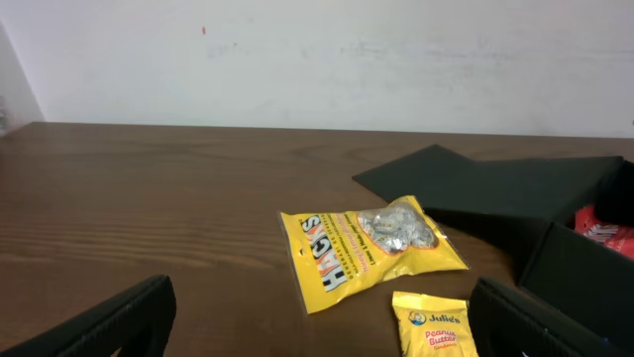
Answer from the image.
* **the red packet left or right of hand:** right
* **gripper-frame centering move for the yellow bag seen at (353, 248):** 0.031 m to the right, then 0.119 m down
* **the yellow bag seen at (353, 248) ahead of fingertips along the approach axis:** 0.171 m
